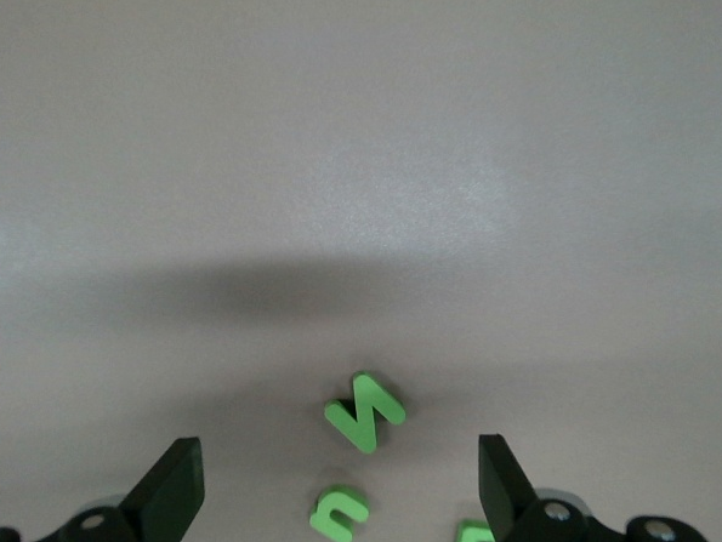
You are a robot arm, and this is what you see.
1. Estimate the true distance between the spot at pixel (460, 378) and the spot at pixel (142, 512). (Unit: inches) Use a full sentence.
The straight-line distance between the spot at pixel (460, 378) and the spot at pixel (142, 512) is 5.2 in.
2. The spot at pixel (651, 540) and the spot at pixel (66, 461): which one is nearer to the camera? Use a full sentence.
Between the spot at pixel (651, 540) and the spot at pixel (66, 461), the one closer to the camera is the spot at pixel (651, 540).
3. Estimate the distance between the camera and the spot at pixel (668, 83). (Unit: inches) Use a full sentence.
The distance between the lens and the spot at pixel (668, 83) is 7.6 in.
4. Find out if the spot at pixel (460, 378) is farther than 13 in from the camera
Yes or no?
No.
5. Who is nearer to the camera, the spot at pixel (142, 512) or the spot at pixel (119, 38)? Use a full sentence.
Checking the spot at pixel (142, 512) against the spot at pixel (119, 38), the one with less depth is the spot at pixel (142, 512).
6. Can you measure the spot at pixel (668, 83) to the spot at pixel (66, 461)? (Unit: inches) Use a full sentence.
From the spot at pixel (668, 83) to the spot at pixel (66, 461) it is 12.0 in.
